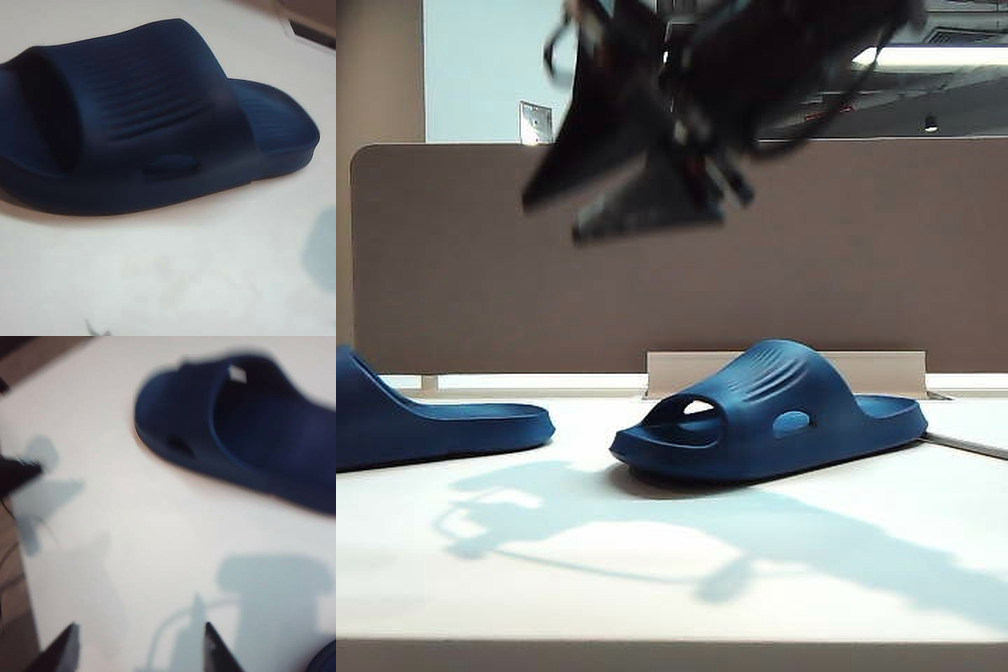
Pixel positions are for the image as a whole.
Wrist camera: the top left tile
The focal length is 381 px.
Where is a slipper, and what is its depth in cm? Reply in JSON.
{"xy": [131, 118], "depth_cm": 20.2}
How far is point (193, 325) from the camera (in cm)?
19.9
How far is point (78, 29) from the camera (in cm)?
34.3
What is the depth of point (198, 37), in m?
0.226
